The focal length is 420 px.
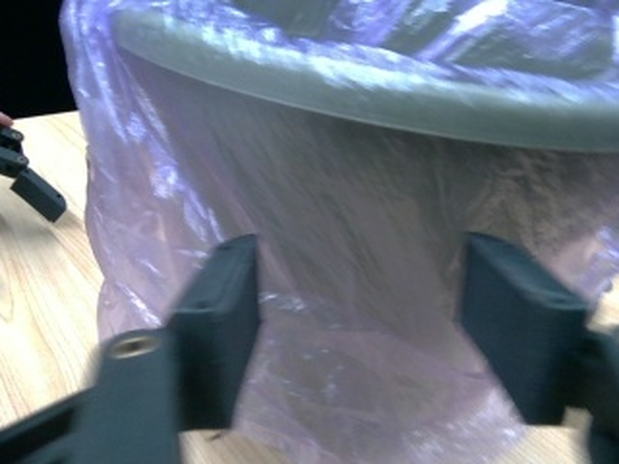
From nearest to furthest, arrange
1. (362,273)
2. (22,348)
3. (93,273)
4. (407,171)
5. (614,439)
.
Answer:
1. (614,439)
2. (407,171)
3. (362,273)
4. (22,348)
5. (93,273)

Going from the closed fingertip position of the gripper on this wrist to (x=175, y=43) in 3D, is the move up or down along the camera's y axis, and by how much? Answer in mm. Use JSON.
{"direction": "up", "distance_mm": 47}

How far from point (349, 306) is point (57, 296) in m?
0.244

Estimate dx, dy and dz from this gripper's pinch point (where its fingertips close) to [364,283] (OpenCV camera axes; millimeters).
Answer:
(2, 7, 3)

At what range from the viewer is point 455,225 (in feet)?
0.315

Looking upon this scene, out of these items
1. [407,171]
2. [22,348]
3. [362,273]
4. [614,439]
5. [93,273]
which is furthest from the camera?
[93,273]

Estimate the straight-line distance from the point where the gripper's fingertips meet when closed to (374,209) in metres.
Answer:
0.021

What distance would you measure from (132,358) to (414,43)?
0.545ft

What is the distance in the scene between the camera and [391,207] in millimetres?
94

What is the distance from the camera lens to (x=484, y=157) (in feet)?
0.282

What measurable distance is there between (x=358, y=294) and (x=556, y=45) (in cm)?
12.4

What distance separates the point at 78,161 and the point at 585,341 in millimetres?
472

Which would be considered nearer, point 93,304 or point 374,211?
point 374,211

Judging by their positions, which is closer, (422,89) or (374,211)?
(422,89)

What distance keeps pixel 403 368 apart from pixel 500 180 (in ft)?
0.264

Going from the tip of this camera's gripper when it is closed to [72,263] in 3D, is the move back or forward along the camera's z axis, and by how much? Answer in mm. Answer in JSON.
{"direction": "forward", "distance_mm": 202}

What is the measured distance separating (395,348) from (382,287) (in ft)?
0.106

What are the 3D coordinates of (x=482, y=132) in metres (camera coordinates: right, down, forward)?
(0.033, -0.019, 0.080)

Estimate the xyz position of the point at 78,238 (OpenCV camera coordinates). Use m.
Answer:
(-0.182, 0.005, 0.337)

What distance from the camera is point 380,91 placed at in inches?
2.91

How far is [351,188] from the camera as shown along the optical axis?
0.304ft

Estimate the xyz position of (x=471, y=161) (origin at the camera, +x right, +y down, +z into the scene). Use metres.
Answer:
(0.034, -0.015, 0.087)

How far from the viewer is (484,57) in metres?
0.166

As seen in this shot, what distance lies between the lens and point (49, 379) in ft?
0.778

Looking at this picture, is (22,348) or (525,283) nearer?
(525,283)

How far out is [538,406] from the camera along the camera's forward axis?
7.3cm

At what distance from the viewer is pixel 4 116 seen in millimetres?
323
